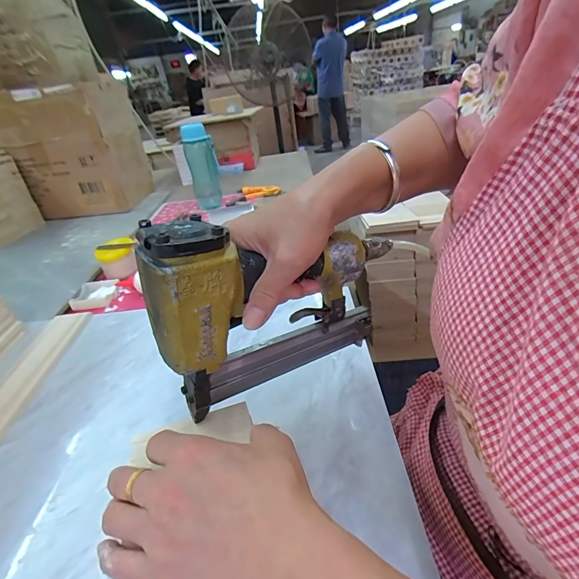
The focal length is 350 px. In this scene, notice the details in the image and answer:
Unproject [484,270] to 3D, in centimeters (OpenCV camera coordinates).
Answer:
(9.9, -1.0, 17.8)

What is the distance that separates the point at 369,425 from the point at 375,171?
24.4cm

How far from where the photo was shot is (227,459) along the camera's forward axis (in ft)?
0.708

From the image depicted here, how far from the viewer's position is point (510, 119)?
17.1 centimetres

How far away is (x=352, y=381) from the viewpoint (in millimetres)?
405

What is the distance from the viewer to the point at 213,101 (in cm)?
144.3

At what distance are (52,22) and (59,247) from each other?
80.3cm

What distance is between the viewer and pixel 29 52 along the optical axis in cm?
113.5

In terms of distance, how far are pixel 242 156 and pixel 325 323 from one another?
1.257 metres

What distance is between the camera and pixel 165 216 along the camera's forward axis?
107.3cm

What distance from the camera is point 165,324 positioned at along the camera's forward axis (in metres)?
0.230

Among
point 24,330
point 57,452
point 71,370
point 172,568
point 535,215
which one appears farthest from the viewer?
point 24,330

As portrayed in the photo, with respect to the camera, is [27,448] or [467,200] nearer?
[467,200]

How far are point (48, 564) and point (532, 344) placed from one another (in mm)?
377

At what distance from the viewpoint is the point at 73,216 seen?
3.619 feet

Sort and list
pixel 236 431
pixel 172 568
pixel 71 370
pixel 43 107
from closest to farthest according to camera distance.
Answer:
1. pixel 172 568
2. pixel 236 431
3. pixel 71 370
4. pixel 43 107

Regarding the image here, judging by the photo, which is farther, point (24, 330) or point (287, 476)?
point (24, 330)

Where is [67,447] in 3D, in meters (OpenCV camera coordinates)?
(-0.237, 0.169, 0.375)

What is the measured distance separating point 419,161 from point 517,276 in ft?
0.591

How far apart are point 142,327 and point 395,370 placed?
24.28 inches

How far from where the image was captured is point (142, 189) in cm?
119.3

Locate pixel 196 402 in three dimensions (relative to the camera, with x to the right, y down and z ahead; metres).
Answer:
(-0.076, 0.091, 0.284)

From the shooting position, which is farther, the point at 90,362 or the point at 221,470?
the point at 90,362
